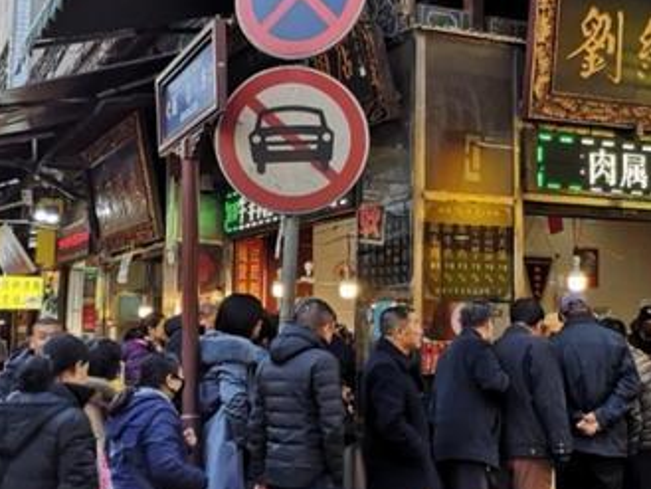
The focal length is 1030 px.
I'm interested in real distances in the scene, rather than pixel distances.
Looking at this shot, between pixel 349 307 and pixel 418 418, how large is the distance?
5319mm

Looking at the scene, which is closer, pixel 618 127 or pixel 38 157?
pixel 618 127

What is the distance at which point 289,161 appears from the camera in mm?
5384

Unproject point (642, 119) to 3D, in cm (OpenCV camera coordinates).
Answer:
(251, -99, 795)

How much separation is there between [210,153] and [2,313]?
18.8 m

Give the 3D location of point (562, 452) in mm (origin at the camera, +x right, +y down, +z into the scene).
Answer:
(1476, 1288, 6392)

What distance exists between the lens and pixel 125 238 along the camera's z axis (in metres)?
13.6

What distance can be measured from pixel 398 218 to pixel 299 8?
2202 mm

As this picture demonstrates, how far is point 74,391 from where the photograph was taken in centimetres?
488

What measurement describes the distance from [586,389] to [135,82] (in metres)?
6.84

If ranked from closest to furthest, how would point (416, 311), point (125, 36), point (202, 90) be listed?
1. point (202, 90)
2. point (416, 311)
3. point (125, 36)

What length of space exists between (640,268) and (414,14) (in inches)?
310

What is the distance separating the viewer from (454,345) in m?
6.39

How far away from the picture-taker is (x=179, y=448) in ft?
16.7

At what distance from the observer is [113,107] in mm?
12246

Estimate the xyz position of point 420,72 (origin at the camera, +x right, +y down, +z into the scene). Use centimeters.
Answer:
(67, -121, 715)

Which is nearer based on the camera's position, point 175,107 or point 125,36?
point 175,107

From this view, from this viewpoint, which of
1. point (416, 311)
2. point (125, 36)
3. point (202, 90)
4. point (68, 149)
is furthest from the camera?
point (68, 149)

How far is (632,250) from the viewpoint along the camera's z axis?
13893 mm

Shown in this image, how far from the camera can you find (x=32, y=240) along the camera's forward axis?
19322 millimetres

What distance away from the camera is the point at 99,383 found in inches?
199

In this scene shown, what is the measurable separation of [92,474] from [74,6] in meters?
5.27

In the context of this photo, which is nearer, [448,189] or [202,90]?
[202,90]
